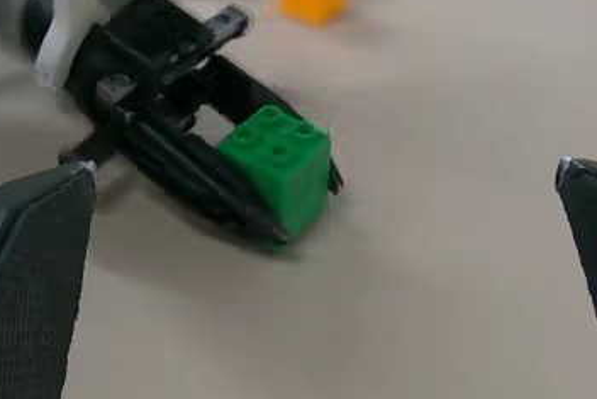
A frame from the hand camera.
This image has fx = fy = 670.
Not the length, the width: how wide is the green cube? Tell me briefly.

For the green cube, the width is 42 mm.

